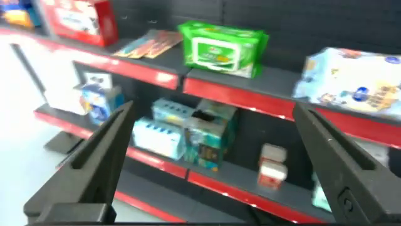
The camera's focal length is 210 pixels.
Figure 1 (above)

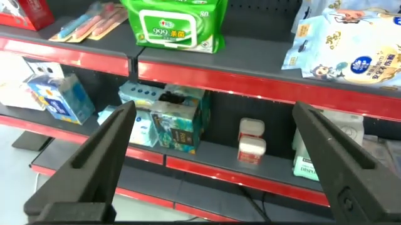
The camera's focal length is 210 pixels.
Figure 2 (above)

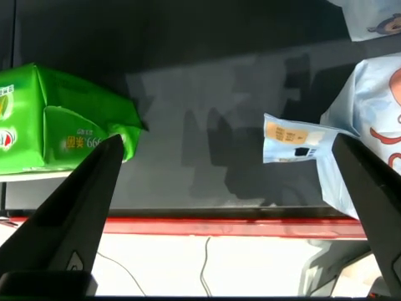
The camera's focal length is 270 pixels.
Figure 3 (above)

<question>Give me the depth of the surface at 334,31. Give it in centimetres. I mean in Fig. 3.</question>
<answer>21.5</answer>
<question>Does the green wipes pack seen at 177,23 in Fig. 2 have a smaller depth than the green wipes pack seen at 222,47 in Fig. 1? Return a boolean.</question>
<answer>True</answer>
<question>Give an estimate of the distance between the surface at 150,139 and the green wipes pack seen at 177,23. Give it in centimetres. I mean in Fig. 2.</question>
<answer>41.0</answer>
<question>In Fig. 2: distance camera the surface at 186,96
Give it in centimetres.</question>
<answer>63.2</answer>
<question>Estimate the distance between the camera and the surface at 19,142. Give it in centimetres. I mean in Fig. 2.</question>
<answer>127.1</answer>
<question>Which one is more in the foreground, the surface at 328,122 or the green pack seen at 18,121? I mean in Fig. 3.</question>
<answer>surface at 328,122</answer>
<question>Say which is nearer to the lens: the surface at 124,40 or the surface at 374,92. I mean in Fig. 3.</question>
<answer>surface at 374,92</answer>
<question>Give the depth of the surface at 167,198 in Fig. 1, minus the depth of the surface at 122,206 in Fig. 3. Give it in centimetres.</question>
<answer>74.3</answer>
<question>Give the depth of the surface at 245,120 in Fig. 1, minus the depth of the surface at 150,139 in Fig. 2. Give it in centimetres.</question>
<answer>17.2</answer>
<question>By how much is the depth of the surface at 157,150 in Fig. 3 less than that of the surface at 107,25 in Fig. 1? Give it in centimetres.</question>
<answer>36.1</answer>
